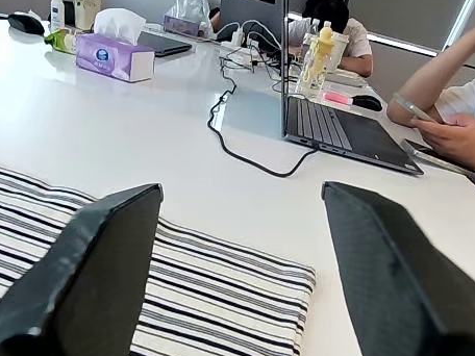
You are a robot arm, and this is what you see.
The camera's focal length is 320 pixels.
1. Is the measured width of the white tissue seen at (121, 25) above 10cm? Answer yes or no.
no
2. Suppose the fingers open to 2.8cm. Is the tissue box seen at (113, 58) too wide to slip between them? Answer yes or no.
yes
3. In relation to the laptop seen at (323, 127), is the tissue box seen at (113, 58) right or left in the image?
left
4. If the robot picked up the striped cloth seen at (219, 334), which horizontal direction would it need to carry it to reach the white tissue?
left
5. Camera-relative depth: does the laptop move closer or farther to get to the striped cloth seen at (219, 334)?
closer
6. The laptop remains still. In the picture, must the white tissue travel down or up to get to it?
down
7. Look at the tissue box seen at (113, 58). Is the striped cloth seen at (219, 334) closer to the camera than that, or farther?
closer
